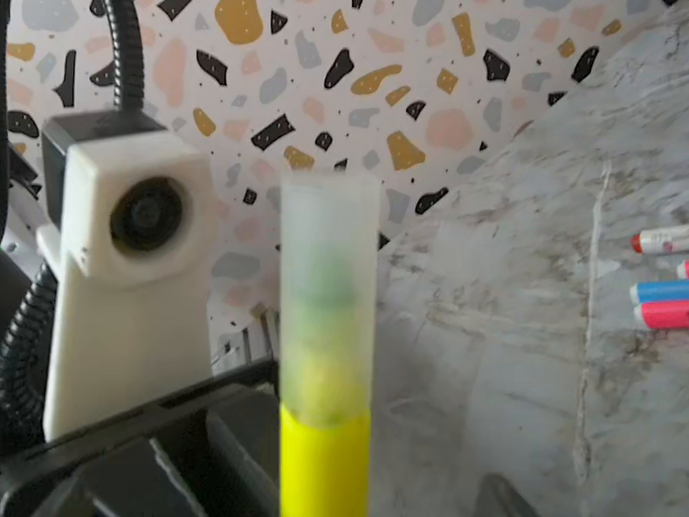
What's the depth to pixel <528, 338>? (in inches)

~18.3 inches

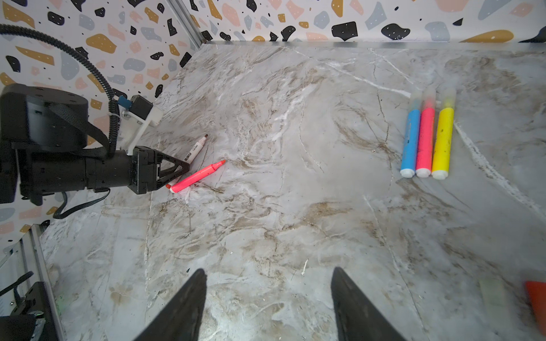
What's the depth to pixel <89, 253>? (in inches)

~15.6 inches

